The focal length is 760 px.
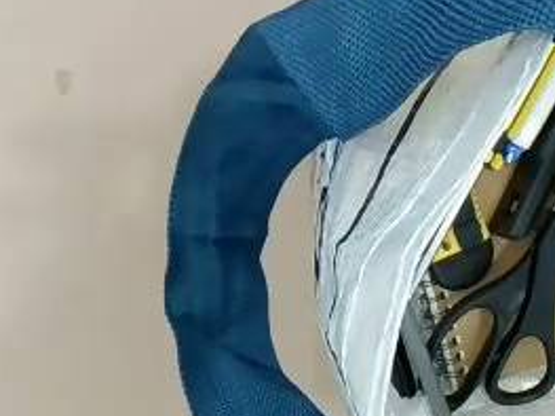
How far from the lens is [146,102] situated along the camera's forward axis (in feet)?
1.275

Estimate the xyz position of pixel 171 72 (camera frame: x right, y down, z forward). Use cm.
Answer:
(-5.6, -7.0, 38.9)

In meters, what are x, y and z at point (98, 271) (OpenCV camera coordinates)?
(-0.094, 0.030, 0.388)

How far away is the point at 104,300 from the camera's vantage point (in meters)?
0.388

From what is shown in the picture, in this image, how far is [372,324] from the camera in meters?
0.129

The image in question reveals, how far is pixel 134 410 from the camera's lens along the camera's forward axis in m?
0.389

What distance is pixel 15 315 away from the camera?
38.6 cm

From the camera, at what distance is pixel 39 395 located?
387 millimetres

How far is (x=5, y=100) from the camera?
38.6cm

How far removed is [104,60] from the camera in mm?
387

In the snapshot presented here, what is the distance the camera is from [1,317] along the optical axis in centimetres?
38.6

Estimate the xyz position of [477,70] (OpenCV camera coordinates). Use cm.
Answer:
(3.6, -2.6, 13.5)
